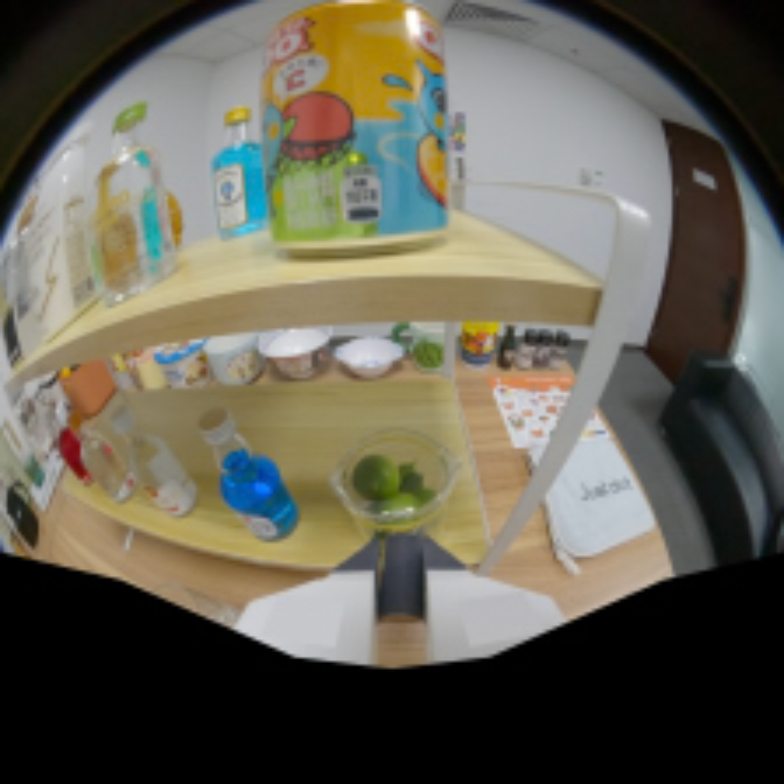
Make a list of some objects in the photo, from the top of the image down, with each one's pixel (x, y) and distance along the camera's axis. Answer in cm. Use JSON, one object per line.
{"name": "blue liquid bottle", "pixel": [239, 190], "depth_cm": 13.3}
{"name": "yellow can", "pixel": [477, 337], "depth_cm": 55.0}
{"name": "small spice jar", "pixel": [544, 344], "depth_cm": 56.4}
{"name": "small spice jar", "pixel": [526, 348], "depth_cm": 56.8}
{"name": "white bowl", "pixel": [292, 351], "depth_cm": 55.0}
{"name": "white bowl", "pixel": [372, 355], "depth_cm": 60.1}
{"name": "small spice jar", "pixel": [558, 355], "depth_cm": 57.6}
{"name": "clear glass bottle", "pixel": [155, 467], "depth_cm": 15.5}
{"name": "blue liquid bottle", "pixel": [250, 484], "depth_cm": 14.9}
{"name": "white drawstring bag", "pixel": [596, 505], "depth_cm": 32.2}

